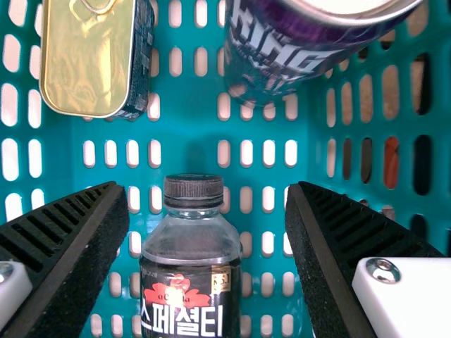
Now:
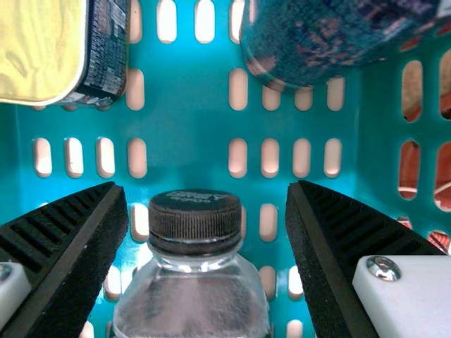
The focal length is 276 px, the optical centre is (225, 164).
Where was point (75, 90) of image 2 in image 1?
[121, 108]
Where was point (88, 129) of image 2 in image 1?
[121, 134]
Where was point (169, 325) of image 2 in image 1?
[176, 248]
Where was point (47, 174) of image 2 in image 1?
[91, 166]
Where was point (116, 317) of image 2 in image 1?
[144, 246]
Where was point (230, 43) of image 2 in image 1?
[218, 76]
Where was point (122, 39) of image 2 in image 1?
[147, 75]
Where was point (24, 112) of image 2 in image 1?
[78, 122]
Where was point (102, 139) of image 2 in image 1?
[130, 140]
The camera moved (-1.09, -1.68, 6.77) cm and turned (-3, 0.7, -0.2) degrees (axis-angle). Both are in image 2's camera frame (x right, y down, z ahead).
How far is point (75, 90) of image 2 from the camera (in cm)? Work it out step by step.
Match in image 1: (121, 108)
Lens distortion: small
Without the rotation = (121, 108) rotated by (3, -0.7, 0.2) degrees = (116, 92)
Parallax in x = 116 − 75 = 41 px
Pixels from centre = 116 − 225 = -109 px
Depth = (focal length × move right − pixels from centre × move ahead) ÷ parallax = (276 × (-1.09) − (-109) × 6.77) ÷ 41 = (-300.84 − (-737.93)) ÷ 41 = 437.09 ÷ 41 = 10.7 cm
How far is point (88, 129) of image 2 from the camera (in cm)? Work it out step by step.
Match in image 1: (121, 134)
Lens distortion: small
Without the rotation = (121, 134) rotated by (3, -0.7, 0.2) degrees = (117, 119)
Parallax in x = 117 − 88 = 29 px
Pixels from centre = 117 − 225 = -108 px
Depth = (focal length × move right − pixels from centre × move ahead) ÷ parallax = (276 × (-1.09) − (-108) × 6.77) ÷ 29 = (-300.84 − (-731.16)) ÷ 29 = 430.32 ÷ 29 = 14.8 cm
